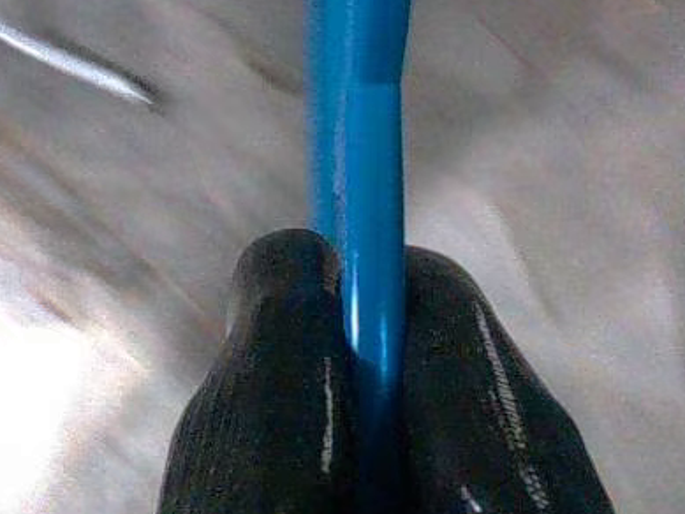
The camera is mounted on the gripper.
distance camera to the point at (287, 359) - 66 mm.
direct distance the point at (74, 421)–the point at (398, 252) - 769 mm.
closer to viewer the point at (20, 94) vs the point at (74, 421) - The point at (74, 421).
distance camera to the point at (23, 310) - 822 mm.
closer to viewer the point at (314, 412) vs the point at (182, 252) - The point at (314, 412).
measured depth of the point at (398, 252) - 73 mm.
